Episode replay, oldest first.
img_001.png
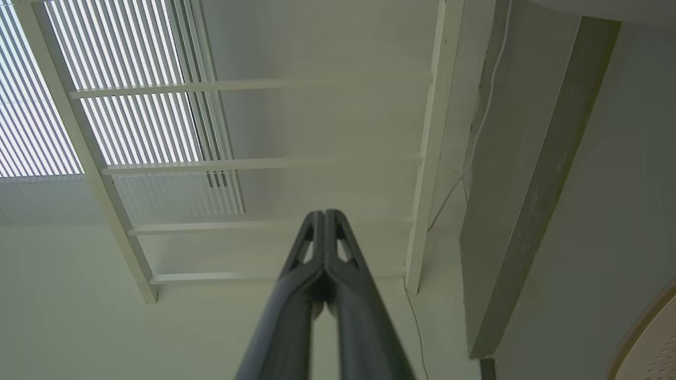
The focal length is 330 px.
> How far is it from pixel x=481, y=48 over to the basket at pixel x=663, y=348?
72.6 centimeters
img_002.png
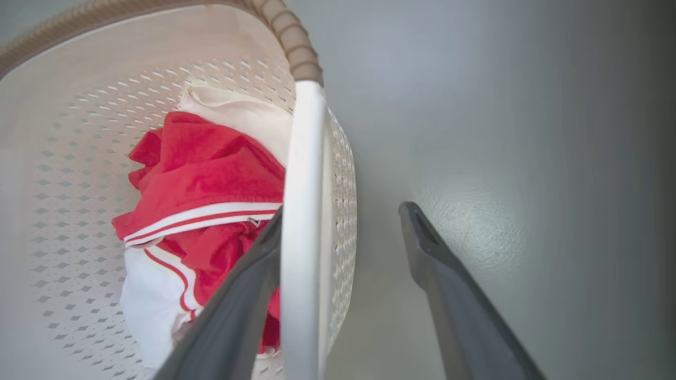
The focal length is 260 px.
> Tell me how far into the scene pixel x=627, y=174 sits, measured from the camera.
16.2 centimeters
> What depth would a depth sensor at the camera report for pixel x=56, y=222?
19.8 centimeters
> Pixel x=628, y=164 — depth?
16.2 centimeters
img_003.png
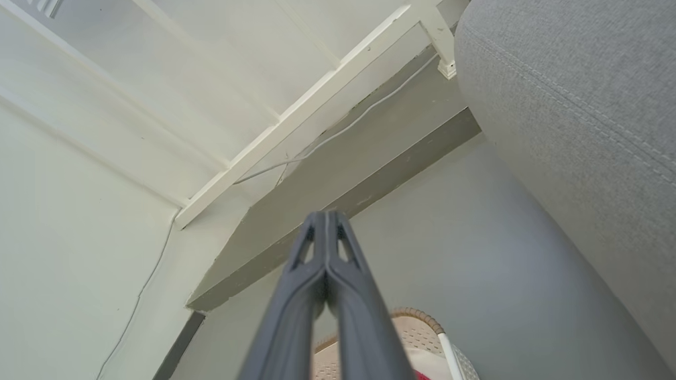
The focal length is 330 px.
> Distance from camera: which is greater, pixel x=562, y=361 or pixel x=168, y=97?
Pixel x=168, y=97
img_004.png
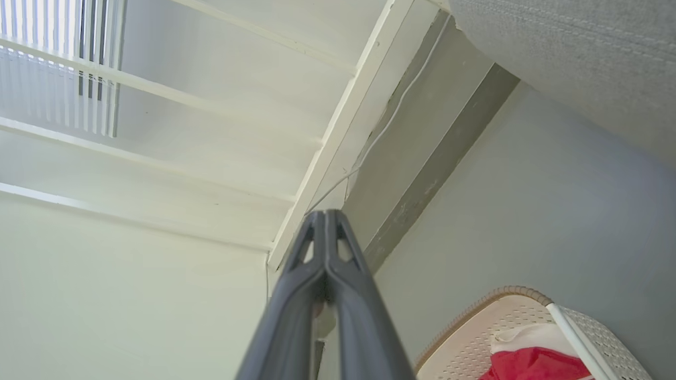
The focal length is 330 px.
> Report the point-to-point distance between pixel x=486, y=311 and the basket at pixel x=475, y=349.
8.8 centimeters
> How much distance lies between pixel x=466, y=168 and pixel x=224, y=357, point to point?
82.7 centimeters
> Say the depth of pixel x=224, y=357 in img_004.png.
91.8 centimeters
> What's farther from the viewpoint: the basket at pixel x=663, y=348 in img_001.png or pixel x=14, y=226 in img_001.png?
Pixel x=14, y=226 in img_001.png
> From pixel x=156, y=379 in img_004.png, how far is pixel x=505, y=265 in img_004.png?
90.4 centimeters
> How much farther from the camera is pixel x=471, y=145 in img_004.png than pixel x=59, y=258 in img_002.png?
49.5 centimeters
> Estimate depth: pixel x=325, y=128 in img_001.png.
97.7 centimeters
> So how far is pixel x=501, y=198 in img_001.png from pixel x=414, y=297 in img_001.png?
40.9 centimeters
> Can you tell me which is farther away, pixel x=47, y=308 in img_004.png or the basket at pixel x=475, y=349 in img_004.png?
Pixel x=47, y=308 in img_004.png
